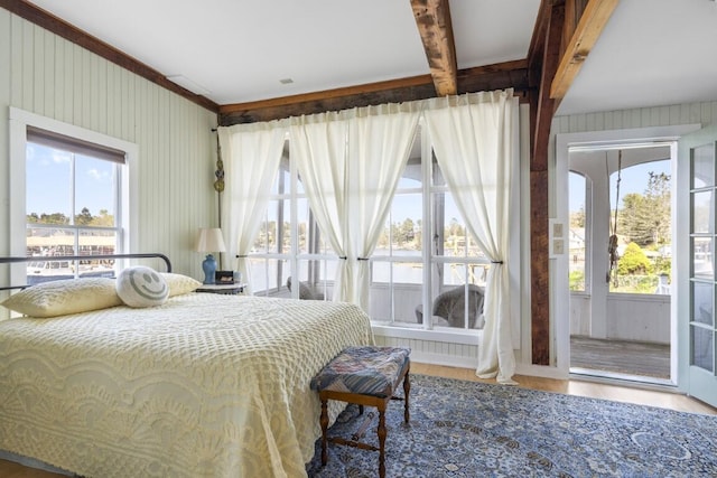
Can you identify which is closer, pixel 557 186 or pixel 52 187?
pixel 52 187

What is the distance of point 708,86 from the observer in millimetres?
2637

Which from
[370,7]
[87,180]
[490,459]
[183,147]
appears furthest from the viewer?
[183,147]

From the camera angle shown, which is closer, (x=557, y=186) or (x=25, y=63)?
(x=25, y=63)

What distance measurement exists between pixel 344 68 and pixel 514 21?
1.44 metres

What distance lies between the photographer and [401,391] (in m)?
2.89

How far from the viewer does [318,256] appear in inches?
156

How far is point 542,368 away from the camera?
3.22 metres

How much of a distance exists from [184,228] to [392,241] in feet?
7.11

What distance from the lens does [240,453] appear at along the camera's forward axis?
4.41ft

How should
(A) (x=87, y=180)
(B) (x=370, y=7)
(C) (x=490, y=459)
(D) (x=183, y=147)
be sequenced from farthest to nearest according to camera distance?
(D) (x=183, y=147) → (A) (x=87, y=180) → (B) (x=370, y=7) → (C) (x=490, y=459)

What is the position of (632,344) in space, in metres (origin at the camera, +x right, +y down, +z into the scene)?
(3.38, 1.30, 4.53)

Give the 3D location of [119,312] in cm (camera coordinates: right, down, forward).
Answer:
(-150, 46, 230)

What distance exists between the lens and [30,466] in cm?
192

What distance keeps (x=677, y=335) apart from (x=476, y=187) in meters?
2.05

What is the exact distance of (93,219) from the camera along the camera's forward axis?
3.02 m

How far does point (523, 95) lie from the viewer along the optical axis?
10.6 feet

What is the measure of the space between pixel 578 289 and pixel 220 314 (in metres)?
4.70

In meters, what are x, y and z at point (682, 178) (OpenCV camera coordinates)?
(2.62, -0.49, 2.97)

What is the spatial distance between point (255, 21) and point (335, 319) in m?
2.18

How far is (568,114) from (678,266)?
155cm

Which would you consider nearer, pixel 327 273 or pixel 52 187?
pixel 52 187

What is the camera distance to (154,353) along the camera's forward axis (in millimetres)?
1563
